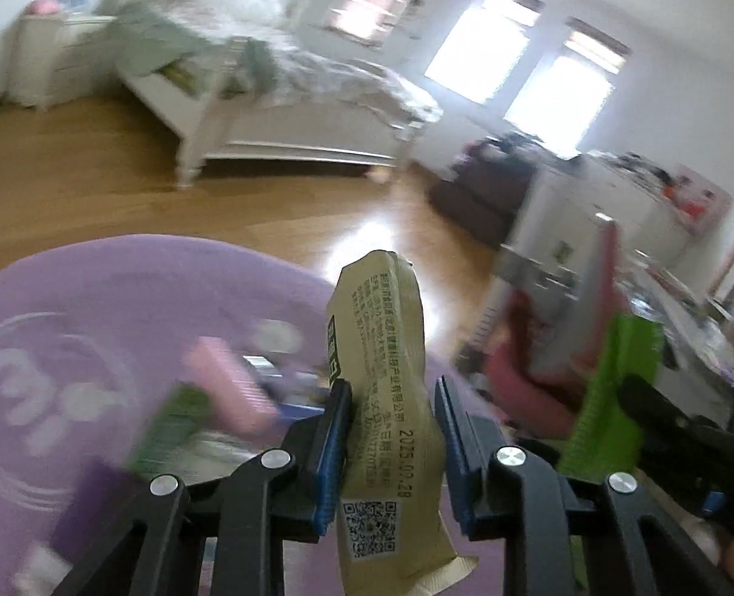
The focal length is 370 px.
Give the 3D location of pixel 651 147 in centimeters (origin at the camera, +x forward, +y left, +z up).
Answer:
(225.9, -236.6, 128.8)

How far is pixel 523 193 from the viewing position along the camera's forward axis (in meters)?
2.623

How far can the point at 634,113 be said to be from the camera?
2336 millimetres

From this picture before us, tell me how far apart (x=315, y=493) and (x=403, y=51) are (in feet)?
14.520

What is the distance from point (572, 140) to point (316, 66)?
2.505 metres

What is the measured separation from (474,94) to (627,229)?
2176 mm

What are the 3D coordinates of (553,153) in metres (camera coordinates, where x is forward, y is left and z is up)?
(2.616, -1.513, 1.195)

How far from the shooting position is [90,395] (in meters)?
0.199

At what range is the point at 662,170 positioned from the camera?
6.499ft

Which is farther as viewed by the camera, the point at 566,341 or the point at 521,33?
the point at 521,33

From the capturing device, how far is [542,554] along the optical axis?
4.6cm

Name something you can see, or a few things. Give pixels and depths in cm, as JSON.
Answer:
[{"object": "green packet", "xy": [167, 426], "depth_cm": 20.5}, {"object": "purple mat", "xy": [100, 287], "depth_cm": 26.0}, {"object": "tan sachet", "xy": [384, 414], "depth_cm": 9.8}, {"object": "pink packet", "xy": [233, 384], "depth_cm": 24.6}]

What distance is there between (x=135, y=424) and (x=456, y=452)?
0.221 metres

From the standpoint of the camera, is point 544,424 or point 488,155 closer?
point 544,424

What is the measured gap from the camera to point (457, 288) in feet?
6.671

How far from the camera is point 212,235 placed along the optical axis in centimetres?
135.3

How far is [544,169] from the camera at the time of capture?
0.786 meters

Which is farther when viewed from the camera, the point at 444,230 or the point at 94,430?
the point at 444,230
